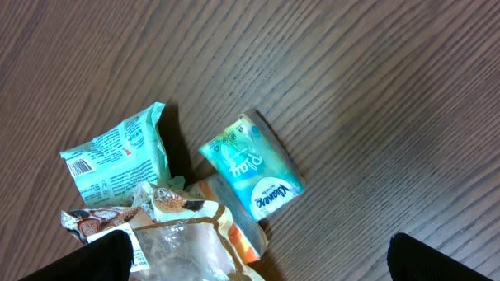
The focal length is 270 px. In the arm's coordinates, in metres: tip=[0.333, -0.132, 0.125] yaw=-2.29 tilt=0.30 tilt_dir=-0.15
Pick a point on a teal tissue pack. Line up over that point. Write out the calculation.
Teal tissue pack: pixel (251, 169)
Going straight down, the gripper lands at: (286, 170)
Offset right in the image ≈ -0.026 m
Offset up in the image ≈ 0.001 m
Image right, in the arm's axes = (cos(yaw), sin(yaw)) = (cos(-2.29), sin(-2.29)) = (-0.659, -0.752)
Image up, in the arm's axes = (-sin(yaw), cos(yaw)) = (0.752, -0.659)
Move = offset right * image right + offset up * image up = -0.026 * (-0.659, -0.752) + 0.001 * (0.752, -0.659) = (0.018, 0.019) m
Target = tip + move = (0.333, -0.132) + (0.018, 0.019) = (0.351, -0.113) m
Length of the move = sqrt(0.018^2 + 0.019^2) = 0.026 m
Lined up to begin with (within 0.02 m)? 0.026 >= 0.02, so no
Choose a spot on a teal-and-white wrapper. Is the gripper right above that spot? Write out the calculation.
Teal-and-white wrapper: pixel (120, 156)
Going straight down, the gripper lands at: (286, 170)
Offset right in the image ≈ -0.141 m
Offset up in the image ≈ 0.003 m
Image right, in the arm's axes = (cos(yaw), sin(yaw)) = (cos(-2.29), sin(-2.29)) = (-0.659, -0.752)
Image up, in the arm's axes = (-sin(yaw), cos(yaw)) = (0.752, -0.659)
Move = offset right * image right + offset up * image up = -0.141 * (-0.659, -0.752) + 0.003 * (0.752, -0.659) = (0.095, 0.104) m
Target = tip + move = (0.333, -0.132) + (0.095, 0.104) = (0.428, -0.028) m
Length of the move = sqrt(0.095^2 + 0.104^2) = 0.141 m
Lined up (within 0.02 m)? 0.141 >= 0.02, so no
